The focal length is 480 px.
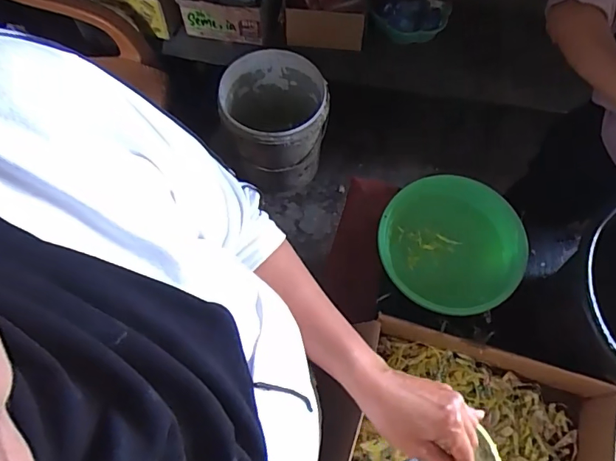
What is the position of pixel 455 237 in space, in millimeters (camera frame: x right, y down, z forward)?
(246, 12, 779)

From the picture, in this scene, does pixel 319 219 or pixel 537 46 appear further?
pixel 319 219

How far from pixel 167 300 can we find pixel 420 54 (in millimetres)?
1421

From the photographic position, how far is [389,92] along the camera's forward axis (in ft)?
5.159

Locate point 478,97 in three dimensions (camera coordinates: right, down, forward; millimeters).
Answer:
(543, -424, 1484)

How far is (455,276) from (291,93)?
3.001 ft

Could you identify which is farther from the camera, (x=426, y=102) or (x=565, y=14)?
(x=426, y=102)

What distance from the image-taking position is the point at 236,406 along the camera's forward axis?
279 millimetres

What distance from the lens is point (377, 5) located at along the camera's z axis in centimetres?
138.3

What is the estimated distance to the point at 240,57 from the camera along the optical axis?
1407mm

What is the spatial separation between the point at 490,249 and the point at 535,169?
334 millimetres

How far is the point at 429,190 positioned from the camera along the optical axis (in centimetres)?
78.5

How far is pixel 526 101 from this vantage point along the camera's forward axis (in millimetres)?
1420

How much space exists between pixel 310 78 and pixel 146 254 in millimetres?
1253

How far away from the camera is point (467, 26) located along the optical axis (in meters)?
1.378

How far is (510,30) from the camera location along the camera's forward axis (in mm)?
1348

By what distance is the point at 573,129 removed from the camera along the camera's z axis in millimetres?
886

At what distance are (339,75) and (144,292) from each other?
1450 millimetres

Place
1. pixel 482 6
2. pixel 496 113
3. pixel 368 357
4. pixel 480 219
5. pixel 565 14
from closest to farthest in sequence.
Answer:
1. pixel 368 357
2. pixel 565 14
3. pixel 480 219
4. pixel 482 6
5. pixel 496 113

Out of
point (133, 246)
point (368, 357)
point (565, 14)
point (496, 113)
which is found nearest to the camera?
point (133, 246)

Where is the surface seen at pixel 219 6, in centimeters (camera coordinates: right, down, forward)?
(-24.5, -62.6, 135.9)

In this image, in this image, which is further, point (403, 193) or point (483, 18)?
point (483, 18)

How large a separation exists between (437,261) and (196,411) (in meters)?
0.595
